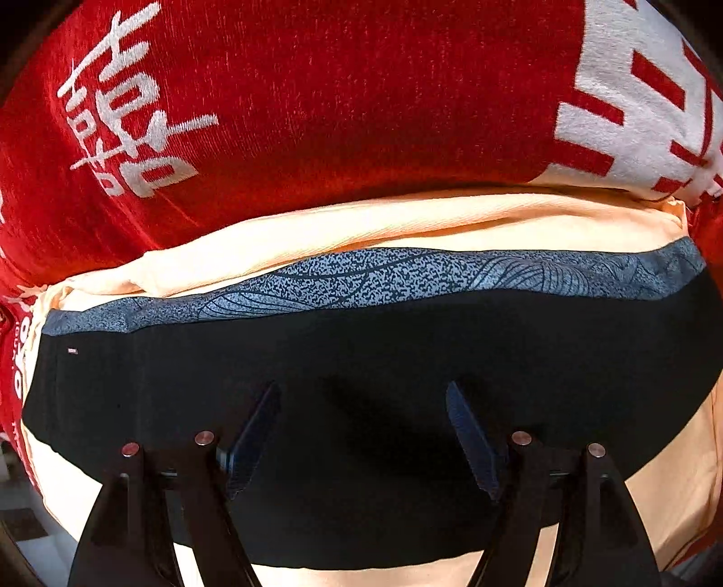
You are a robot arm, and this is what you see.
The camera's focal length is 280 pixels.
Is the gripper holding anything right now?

No, the gripper's jaws are open and nothing is held between them.

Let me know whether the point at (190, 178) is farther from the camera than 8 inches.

no

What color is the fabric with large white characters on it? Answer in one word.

Red

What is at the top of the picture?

It is a red fabric item with large white Chinese-style characters on it.

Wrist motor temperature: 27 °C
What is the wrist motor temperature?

27 °C

